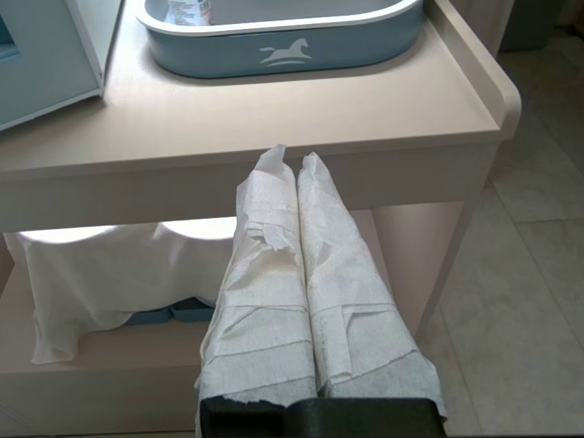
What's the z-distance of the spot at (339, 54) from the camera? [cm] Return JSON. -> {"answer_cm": 49}
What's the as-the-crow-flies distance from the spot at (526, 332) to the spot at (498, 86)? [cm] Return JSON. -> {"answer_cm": 102}
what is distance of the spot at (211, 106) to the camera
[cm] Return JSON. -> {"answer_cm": 47}
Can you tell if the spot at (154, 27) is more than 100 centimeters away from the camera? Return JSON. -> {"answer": false}
